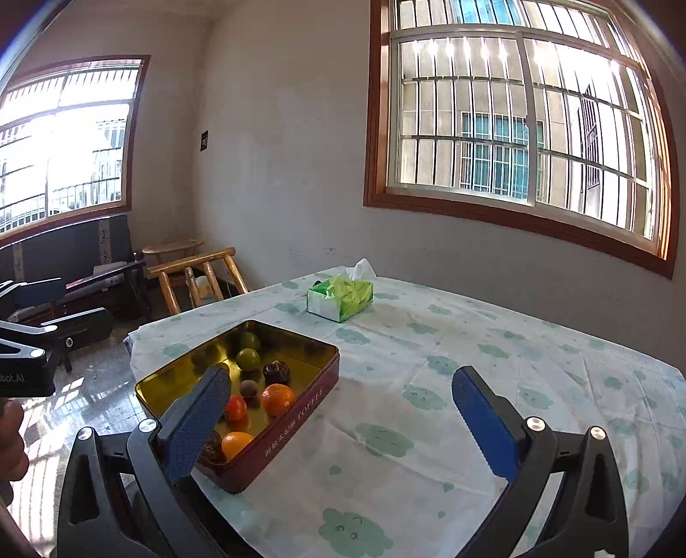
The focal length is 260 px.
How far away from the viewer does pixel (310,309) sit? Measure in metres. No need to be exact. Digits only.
0.58
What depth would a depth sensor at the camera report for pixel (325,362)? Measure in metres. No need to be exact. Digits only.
0.38
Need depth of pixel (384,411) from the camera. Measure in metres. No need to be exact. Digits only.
0.31
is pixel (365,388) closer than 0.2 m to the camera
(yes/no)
No.
